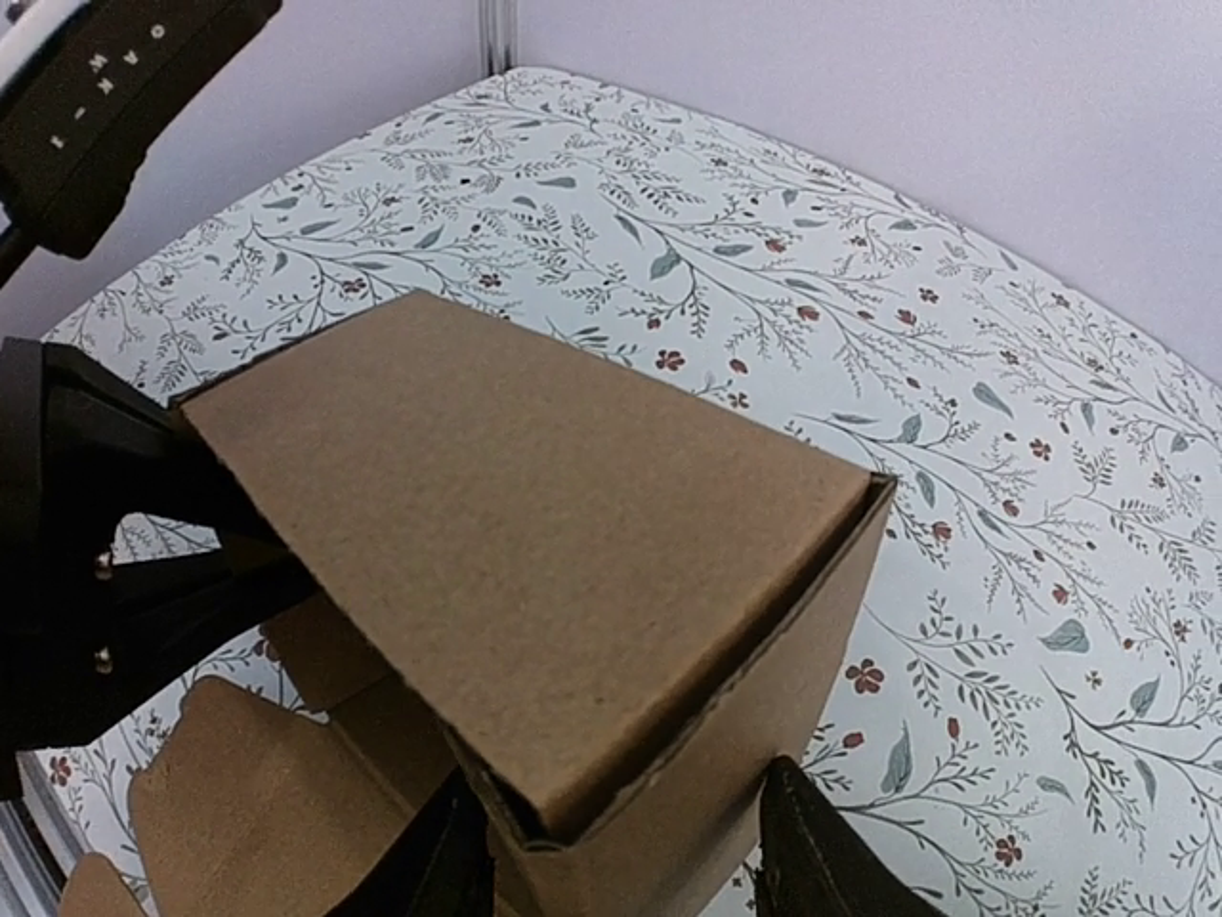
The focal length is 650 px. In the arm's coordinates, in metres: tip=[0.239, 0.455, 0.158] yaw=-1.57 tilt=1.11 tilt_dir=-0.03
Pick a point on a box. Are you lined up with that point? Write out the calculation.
Box: at (592, 577)
Going straight down, the gripper lands at: (621, 790)
Gap right in the image ≈ -0.005 m
Gap up in the image ≈ 0.014 m
Image right, in the arm's axes = (cos(yaw), sin(yaw)) = (cos(-1.57), sin(-1.57)) = (0.001, -1.000)
Image up, in the arm's axes = (-sin(yaw), cos(yaw)) = (1.000, 0.001)
Move = gap right * image right + gap up * image up = -0.005 * (0.001, -1.000) + 0.014 * (1.000, 0.001) = (0.014, 0.005) m
Goal = tip + move = (0.239, 0.455) + (0.014, 0.005) = (0.253, 0.460) m
Distance to move = sqrt(0.014^2 + 0.005^2) = 0.015 m
Lined up (within 0.02 m)? 0.015 < 0.02, so yes
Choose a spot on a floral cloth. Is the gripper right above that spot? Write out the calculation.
Floral cloth: at (1016, 744)
Going straight down, the gripper lands at: (621, 790)
Gap right in the image ≈ 0.185 m
Gap up in the image ≈ 0.025 m
Image right, in the arm's axes = (cos(yaw), sin(yaw)) = (cos(-1.57), sin(-1.57)) = (0.001, -1.000)
Image up, in the arm's axes = (-sin(yaw), cos(yaw)) = (1.000, 0.001)
Move = gap right * image right + gap up * image up = 0.185 * (0.001, -1.000) + 0.025 * (1.000, 0.001) = (0.025, -0.185) m
Goal = tip + move = (0.239, 0.455) + (0.025, -0.185) = (0.264, 0.270) m
Distance to move = sqrt(0.025^2 + (-0.185)^2) = 0.187 m
Lined up (within 0.02 m)? 0.187 >= 0.02, so no
